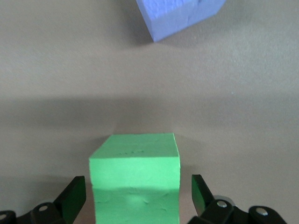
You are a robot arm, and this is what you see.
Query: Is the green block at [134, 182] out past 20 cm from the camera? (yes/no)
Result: No
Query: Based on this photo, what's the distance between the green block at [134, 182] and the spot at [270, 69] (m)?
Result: 0.153 m
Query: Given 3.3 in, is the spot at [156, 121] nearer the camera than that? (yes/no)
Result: No
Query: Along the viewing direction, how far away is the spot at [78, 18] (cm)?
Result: 16.6 cm
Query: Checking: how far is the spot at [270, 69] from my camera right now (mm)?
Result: 162 mm
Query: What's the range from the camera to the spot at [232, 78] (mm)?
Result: 166 mm
